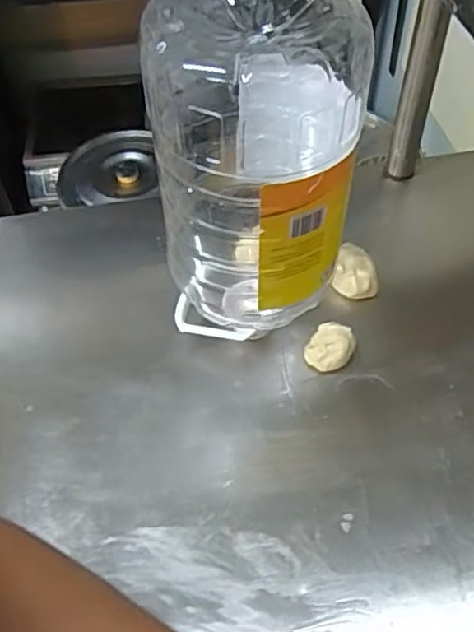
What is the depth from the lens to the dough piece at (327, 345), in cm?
63.5
